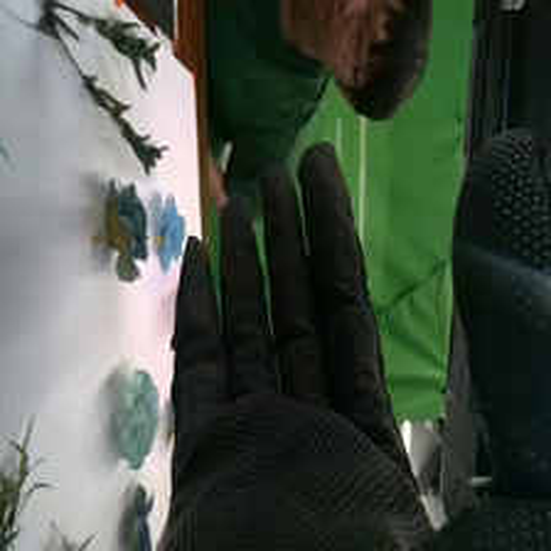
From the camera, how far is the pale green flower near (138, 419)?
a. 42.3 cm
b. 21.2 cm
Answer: b
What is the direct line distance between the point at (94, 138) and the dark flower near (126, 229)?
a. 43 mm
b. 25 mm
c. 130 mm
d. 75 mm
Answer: a
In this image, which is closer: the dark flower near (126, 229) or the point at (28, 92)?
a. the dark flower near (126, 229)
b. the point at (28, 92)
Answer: b
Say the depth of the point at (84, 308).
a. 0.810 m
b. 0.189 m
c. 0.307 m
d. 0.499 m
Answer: b
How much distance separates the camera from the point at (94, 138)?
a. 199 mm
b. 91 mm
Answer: a
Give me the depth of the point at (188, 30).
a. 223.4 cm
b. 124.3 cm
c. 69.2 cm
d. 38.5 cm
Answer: d
